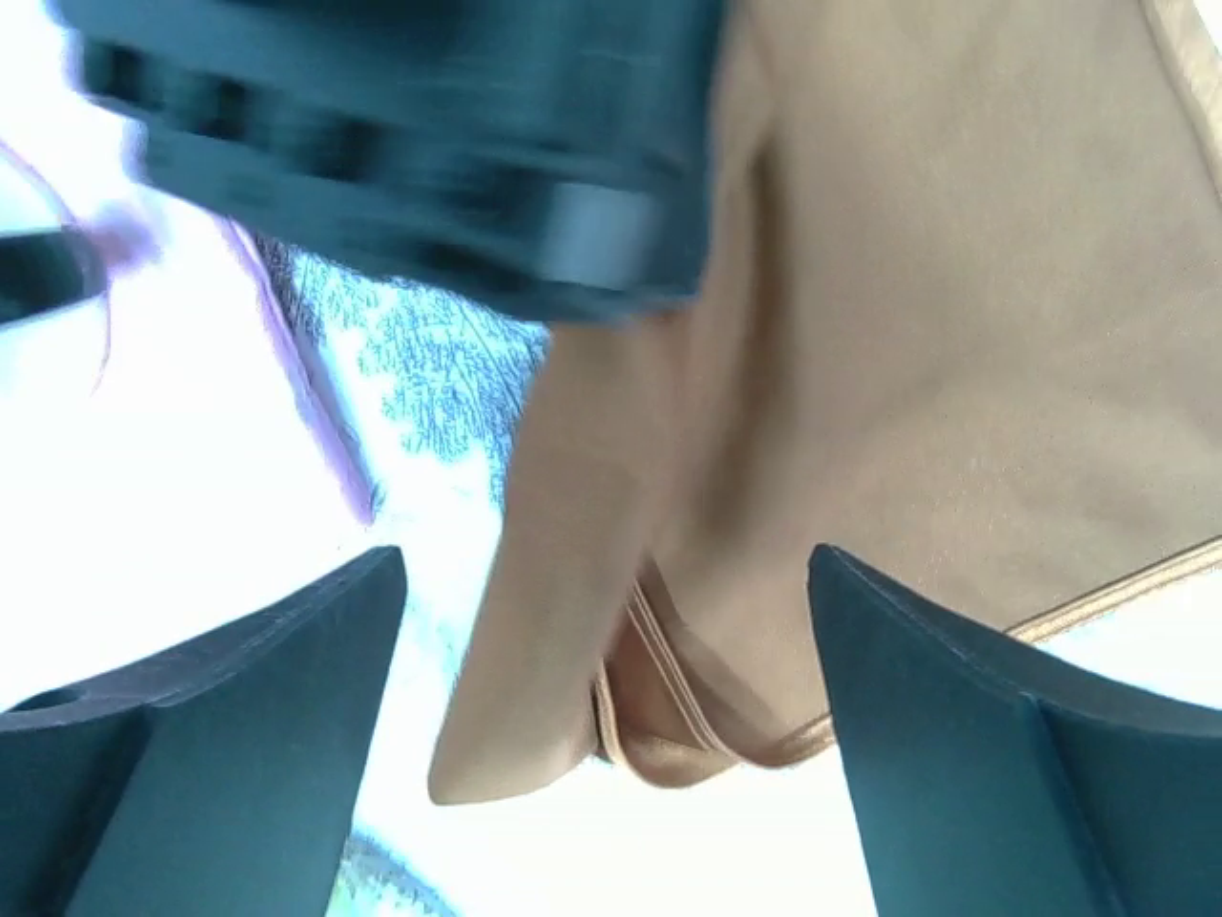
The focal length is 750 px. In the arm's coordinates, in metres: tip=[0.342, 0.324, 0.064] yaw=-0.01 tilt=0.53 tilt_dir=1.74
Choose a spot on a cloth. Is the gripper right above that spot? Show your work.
Cloth: pixel (940, 367)
Where the gripper would land: (619, 504)
Offset right in the image ≈ 0.074 m
Offset up in the image ≈ 0.031 m
Image right, in the arm's axes = (cos(yaw), sin(yaw)) = (cos(-0.01), sin(-0.01)) = (1.000, -0.010)
Image up, in the arm's axes = (-sin(yaw), cos(yaw)) = (0.010, 1.000)
Move = offset right × image right + offset up × image up = 0.074 × (1.000, -0.010) + 0.031 × (0.010, 1.000) = (0.074, 0.030) m
Target = tip + move = (0.342, 0.324) + (0.074, 0.030) = (0.416, 0.354) m
Distance to move = √(0.074² + 0.030²) = 0.080 m
Lined up (within 0.02 m)? 0.080 ≥ 0.02, so no
